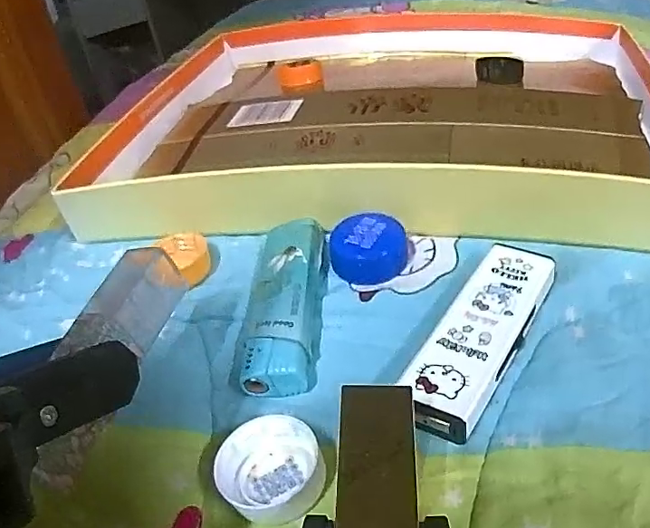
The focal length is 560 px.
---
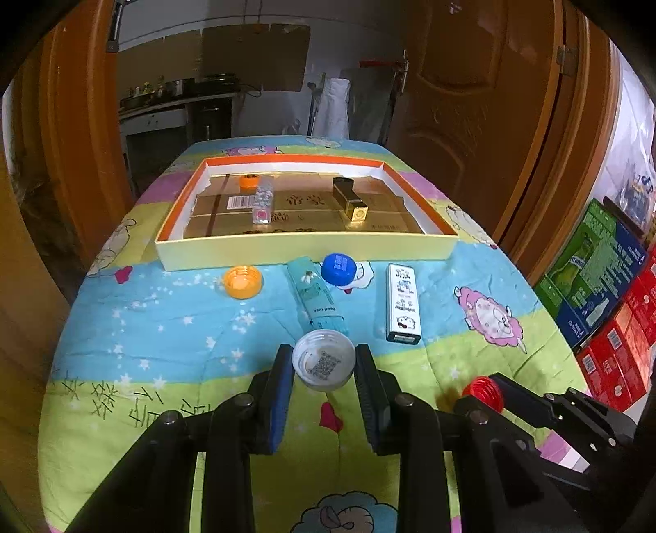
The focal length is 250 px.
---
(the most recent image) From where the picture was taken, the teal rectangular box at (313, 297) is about 189 millimeters away.
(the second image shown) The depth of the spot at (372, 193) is 340 millimeters.
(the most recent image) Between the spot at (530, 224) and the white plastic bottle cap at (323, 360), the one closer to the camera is the white plastic bottle cap at (323, 360).
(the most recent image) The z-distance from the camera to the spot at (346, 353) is 118 millimeters.
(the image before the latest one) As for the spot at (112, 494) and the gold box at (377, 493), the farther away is the spot at (112, 494).
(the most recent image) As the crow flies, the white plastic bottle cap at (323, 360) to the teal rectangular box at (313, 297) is 78 millimeters.
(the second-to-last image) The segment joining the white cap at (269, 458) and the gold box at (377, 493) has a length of 46 millimeters.
